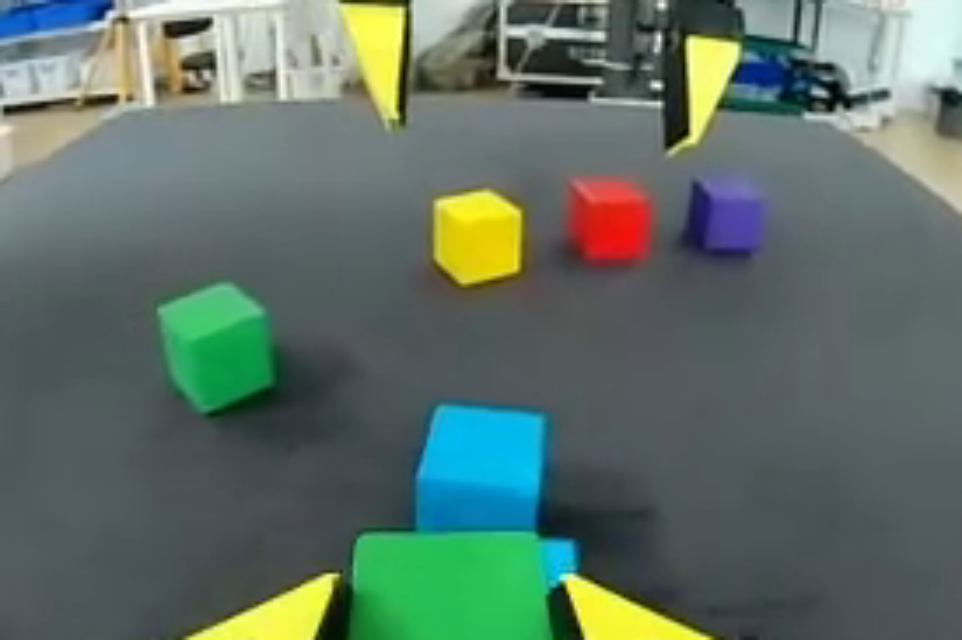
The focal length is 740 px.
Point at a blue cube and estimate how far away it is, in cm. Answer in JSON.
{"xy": [481, 463], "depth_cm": 18.0}
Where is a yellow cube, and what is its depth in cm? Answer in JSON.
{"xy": [474, 222], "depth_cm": 31.6}
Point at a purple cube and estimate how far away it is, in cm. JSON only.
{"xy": [722, 204], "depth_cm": 35.2}
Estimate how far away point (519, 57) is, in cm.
362.3
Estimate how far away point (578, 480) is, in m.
0.217
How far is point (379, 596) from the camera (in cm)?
10.3
